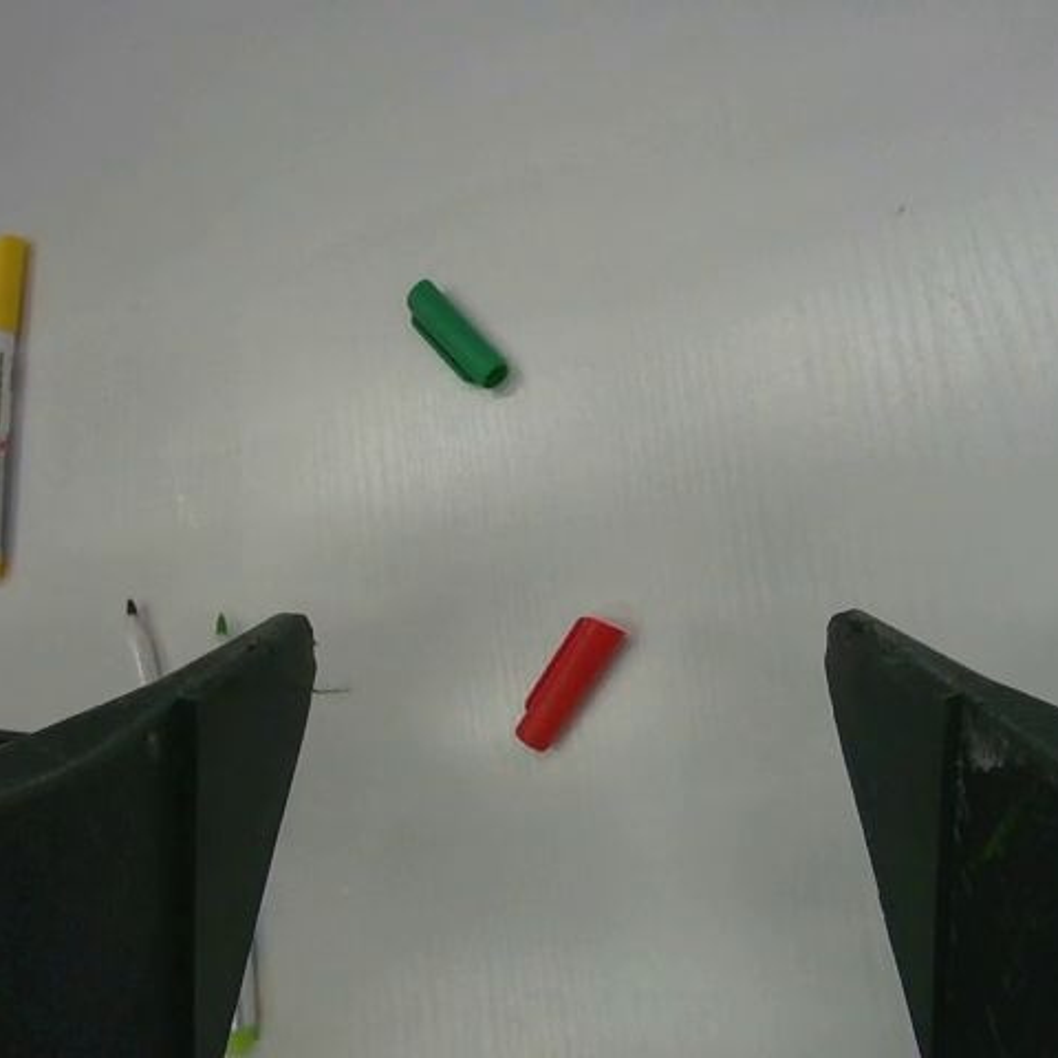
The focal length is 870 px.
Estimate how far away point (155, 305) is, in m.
0.326
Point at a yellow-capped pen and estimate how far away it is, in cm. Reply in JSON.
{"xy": [3, 254], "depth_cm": 34.7}
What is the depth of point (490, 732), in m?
0.255
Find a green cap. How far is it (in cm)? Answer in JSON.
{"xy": [455, 340], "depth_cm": 26.8}
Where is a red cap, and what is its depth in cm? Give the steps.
Pixel: (591, 644)
Edges: (527, 743), (605, 623)
Span in pixels = √((605 - 527)² + (743 - 623)²) = 143 px
Actual span ≈ 4.0 cm
Distance from the camera = focal length · actual span / span in pixels = 870 · 4.0 / 143 = 24.3 cm
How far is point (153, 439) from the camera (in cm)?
31.6
